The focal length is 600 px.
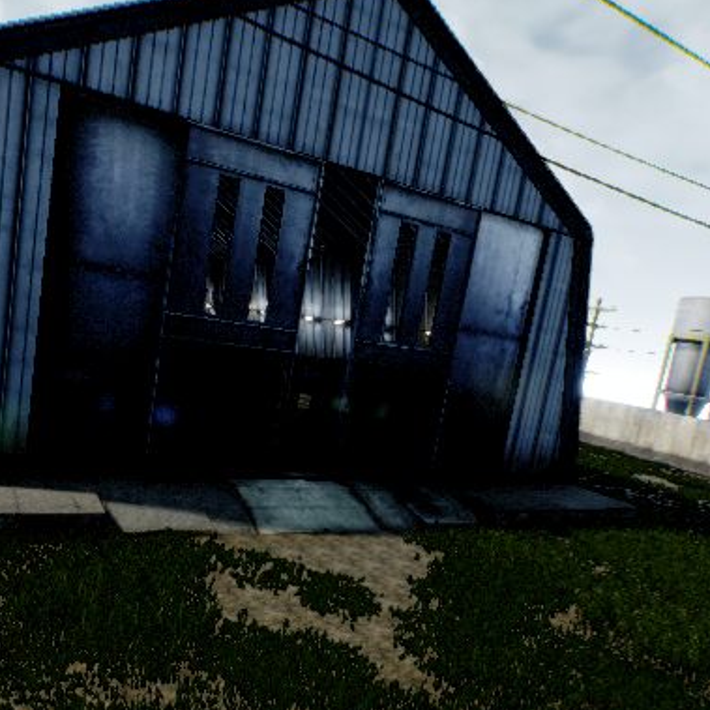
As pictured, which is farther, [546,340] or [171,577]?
[546,340]

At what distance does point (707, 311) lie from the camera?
168 feet

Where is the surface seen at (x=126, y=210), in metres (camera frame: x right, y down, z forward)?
(-6.73, -4.19, 17.11)

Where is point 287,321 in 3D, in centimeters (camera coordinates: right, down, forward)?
(-232, -107, 1979)

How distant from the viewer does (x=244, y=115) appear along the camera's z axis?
18.3 meters

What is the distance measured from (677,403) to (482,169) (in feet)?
121

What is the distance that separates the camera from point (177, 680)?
9.00m

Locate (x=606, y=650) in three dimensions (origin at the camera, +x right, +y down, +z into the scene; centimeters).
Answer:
(524, 634, 1321)

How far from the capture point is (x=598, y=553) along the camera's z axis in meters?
20.5

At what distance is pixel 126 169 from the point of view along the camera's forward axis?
55.8ft

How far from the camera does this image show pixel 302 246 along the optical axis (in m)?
19.8

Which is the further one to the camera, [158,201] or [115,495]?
[158,201]

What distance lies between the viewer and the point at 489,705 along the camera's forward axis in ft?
33.5

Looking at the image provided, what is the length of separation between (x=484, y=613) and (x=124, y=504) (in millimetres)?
9485

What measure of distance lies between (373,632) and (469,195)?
1669 centimetres

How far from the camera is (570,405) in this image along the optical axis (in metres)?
28.5

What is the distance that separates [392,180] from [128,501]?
13739mm

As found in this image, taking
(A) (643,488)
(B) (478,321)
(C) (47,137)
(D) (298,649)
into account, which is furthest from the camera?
(A) (643,488)

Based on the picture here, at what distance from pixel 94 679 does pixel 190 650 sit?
5.95 feet

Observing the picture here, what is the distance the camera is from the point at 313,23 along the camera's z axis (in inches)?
760

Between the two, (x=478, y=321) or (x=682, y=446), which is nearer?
(x=478, y=321)

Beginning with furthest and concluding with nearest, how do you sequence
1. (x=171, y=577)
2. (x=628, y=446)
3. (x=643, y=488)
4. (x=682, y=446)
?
1. (x=628, y=446)
2. (x=682, y=446)
3. (x=643, y=488)
4. (x=171, y=577)

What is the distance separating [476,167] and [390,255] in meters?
4.99
